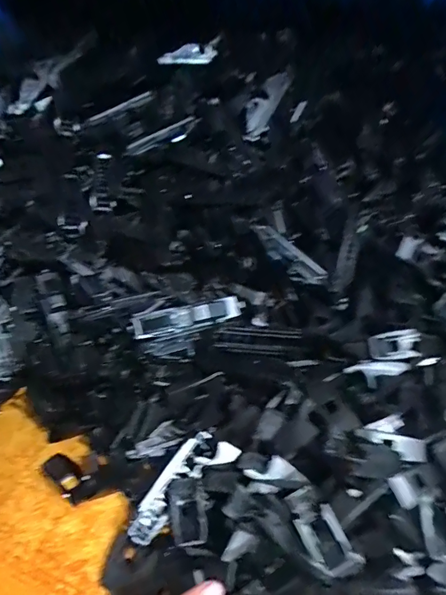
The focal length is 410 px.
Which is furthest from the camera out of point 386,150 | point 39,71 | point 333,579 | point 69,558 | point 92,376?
point 39,71

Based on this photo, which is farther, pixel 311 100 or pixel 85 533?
pixel 311 100

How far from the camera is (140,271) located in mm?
318

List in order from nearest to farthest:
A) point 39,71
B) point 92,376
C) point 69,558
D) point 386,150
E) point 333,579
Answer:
point 333,579 → point 69,558 → point 92,376 → point 386,150 → point 39,71

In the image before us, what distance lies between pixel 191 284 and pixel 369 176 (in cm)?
18.6

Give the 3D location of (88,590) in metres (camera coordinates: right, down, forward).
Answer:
(-0.080, 0.174, 0.243)

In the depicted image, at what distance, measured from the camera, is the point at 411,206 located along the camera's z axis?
1.167 ft

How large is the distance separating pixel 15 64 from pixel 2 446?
1.324ft

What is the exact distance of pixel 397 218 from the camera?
35.7 cm

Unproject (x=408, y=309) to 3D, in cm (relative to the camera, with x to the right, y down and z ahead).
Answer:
(13.1, 0.8, 28.9)

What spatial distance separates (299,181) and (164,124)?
0.429ft

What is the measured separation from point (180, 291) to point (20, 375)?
14.0 cm

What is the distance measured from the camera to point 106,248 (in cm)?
32.1

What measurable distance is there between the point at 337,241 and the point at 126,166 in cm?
19.5

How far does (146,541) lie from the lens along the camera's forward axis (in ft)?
0.820

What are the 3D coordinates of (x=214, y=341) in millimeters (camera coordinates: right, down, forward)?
(-6, 31, 290)

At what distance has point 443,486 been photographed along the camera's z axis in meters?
0.250

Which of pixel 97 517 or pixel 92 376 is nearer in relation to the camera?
pixel 97 517

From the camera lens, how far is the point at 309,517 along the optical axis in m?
0.230

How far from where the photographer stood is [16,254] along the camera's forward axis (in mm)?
358

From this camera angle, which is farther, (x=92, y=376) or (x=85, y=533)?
(x=92, y=376)

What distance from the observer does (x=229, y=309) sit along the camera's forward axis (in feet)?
0.989
